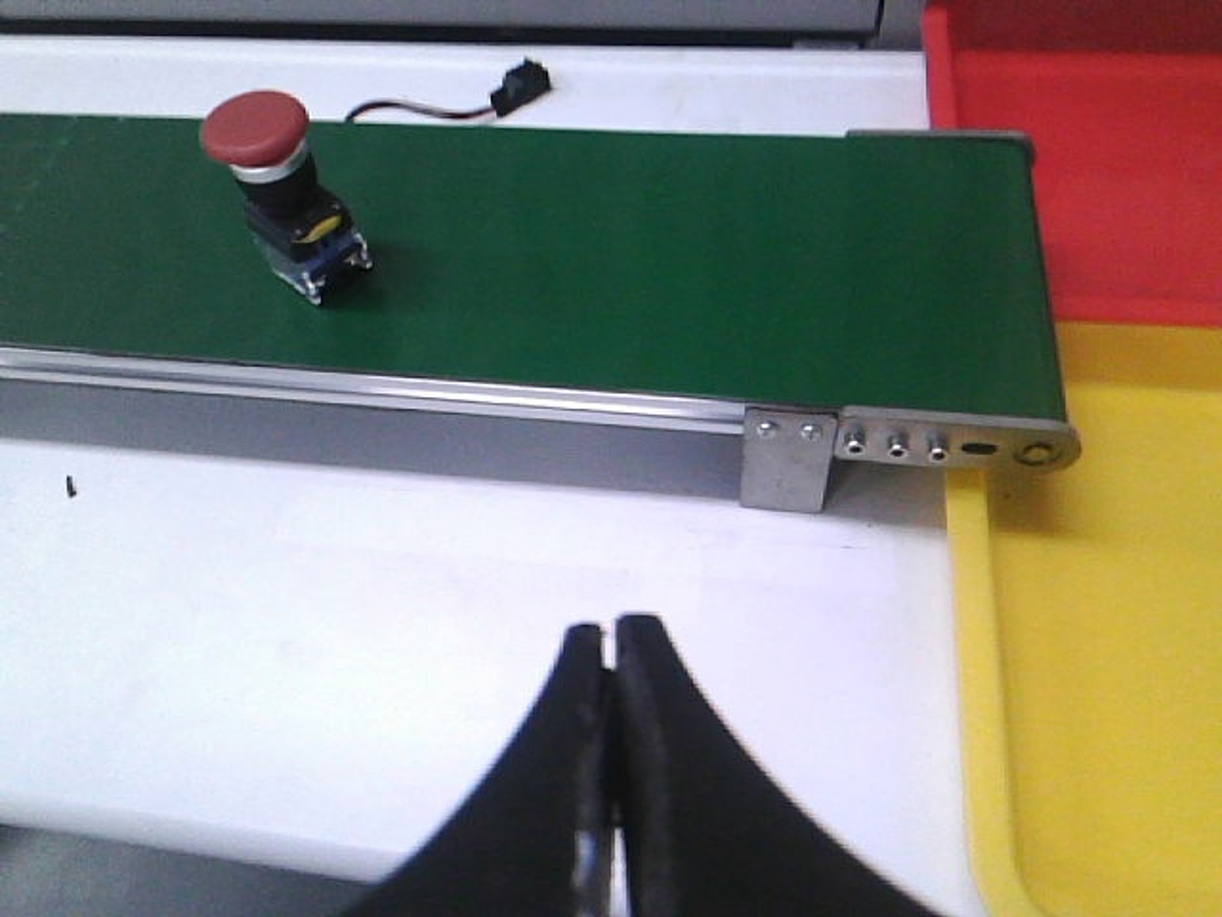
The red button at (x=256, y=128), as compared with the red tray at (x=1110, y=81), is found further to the left in the image.
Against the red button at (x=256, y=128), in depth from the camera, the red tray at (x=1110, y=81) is farther.
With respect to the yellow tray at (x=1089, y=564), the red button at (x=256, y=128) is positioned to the left in the frame.
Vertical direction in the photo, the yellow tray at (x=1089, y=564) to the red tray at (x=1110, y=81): up.
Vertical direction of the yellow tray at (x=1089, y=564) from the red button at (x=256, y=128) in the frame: down
